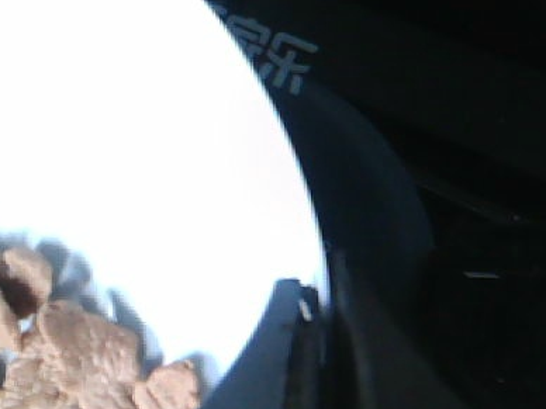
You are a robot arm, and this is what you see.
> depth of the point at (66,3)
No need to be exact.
roughly 132 mm
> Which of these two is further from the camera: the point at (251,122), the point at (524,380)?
the point at (524,380)
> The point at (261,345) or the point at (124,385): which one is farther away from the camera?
the point at (124,385)
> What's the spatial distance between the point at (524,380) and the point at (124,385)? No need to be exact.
roughly 93 mm
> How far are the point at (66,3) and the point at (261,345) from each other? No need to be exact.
roughly 79 mm
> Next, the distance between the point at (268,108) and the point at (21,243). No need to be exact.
roughly 76 mm
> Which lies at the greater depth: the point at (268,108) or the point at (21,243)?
the point at (21,243)
